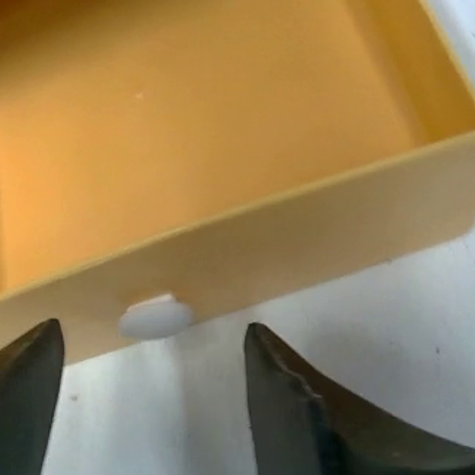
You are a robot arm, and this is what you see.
From end to end, how long is the white knob? (in centimetres)
2.1cm.
Which would the camera see as farther away: the yellow drawer or the white knob?
The yellow drawer.
